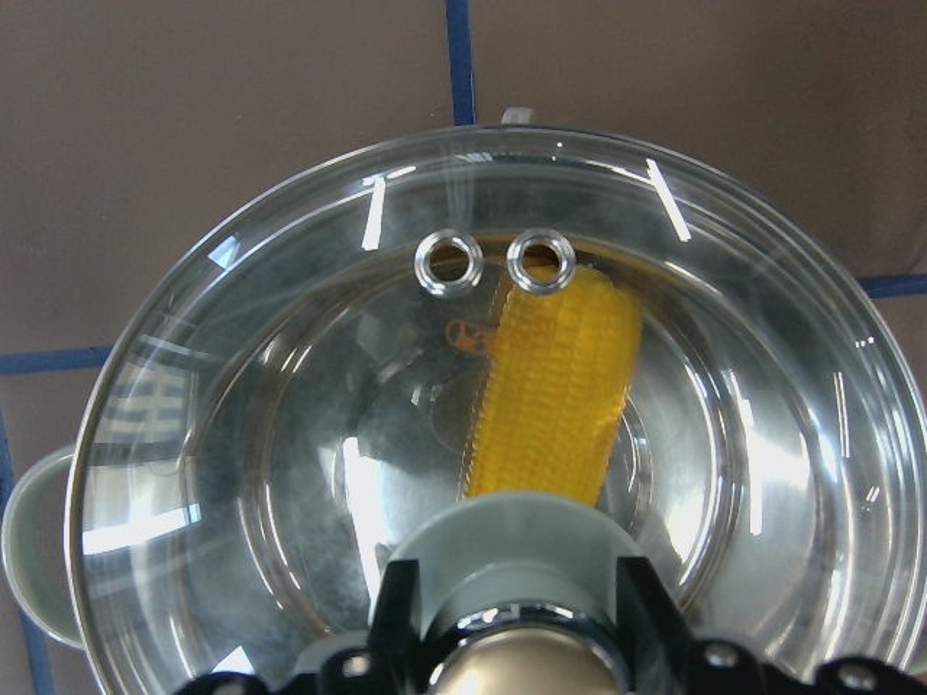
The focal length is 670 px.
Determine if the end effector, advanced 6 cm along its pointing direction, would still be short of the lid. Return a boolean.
True
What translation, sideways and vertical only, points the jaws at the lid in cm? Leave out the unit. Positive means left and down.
(8.1, -2.7)
